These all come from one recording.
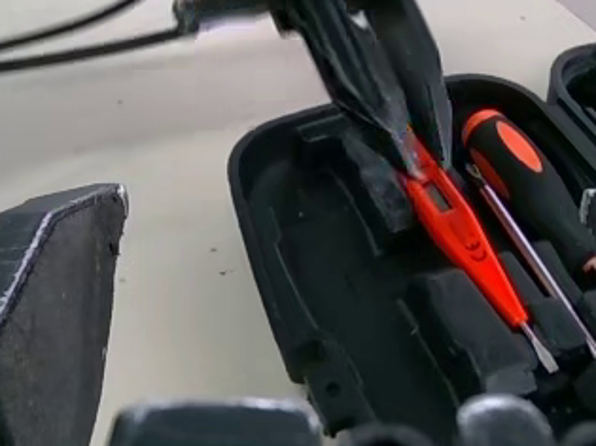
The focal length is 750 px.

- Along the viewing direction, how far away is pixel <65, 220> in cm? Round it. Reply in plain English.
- It's about 8cm away.
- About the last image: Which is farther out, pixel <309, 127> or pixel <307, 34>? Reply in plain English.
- That's pixel <309, 127>.
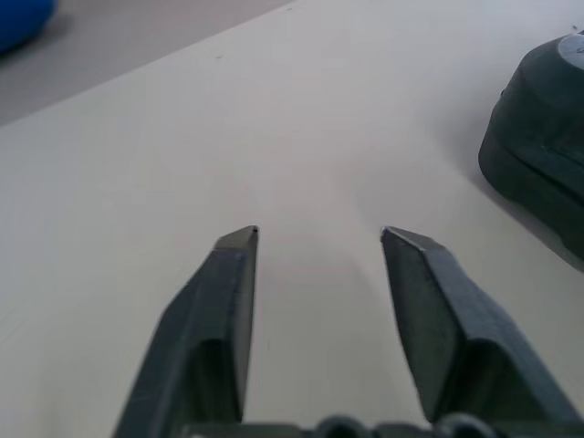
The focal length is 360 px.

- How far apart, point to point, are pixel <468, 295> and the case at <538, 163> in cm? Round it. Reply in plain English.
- Straight line: 12cm.
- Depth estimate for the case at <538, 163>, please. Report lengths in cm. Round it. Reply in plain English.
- 15cm.
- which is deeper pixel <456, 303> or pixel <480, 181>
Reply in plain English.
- The farther one is pixel <480, 181>.
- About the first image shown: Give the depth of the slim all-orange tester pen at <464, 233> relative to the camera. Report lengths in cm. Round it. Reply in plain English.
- Depth: 27cm.
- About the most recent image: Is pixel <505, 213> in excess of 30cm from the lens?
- No.
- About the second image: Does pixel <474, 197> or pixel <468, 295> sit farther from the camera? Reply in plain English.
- I think pixel <474, 197>.
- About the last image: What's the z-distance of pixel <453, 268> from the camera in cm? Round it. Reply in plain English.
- About 7cm.
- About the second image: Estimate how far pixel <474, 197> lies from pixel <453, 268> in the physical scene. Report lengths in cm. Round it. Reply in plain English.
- That's roughly 11cm.
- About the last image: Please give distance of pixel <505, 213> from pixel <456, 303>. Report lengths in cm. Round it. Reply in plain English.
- 12cm or so.
